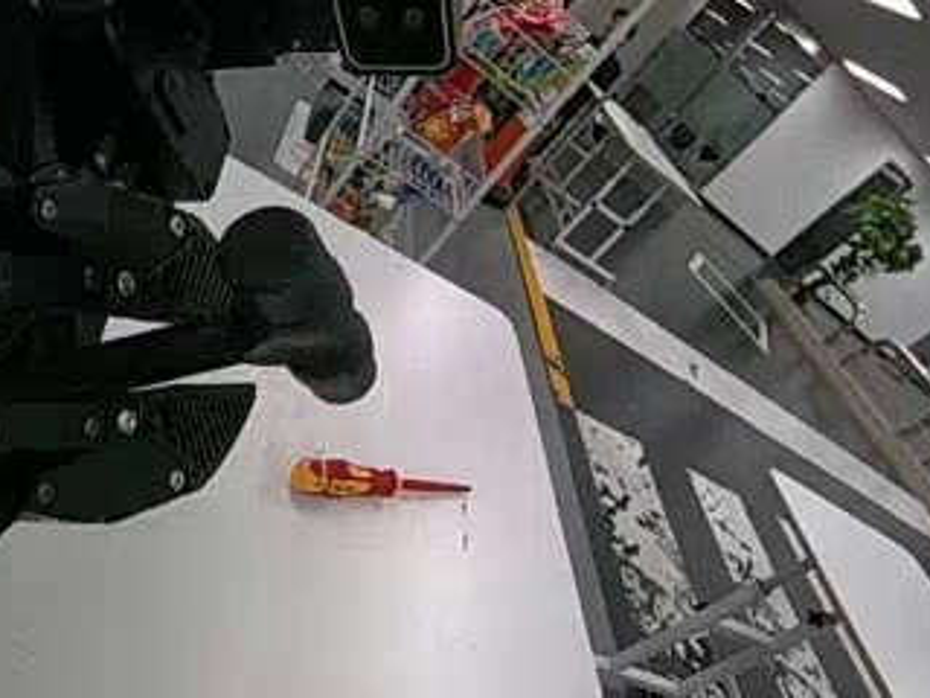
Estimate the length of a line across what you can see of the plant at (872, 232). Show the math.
Real size: about 79.2 cm
Edges: (866, 199), (879, 271)
Size in pixels = sqrt((879 - 866)^2 + (271 - 199)^2) = 73 px
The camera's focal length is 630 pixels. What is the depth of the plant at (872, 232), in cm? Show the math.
Distance from the camera = focal length * real size / size in pixels = 630 * 79.2 / 73 = 683.5 cm
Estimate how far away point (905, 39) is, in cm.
575.9
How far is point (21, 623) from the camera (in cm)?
33.0
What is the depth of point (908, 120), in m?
6.593
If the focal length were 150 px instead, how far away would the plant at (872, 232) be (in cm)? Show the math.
Distance from the camera = focal length * real size / size in pixels = 150 * 79.2 / 73 = 162.7 cm
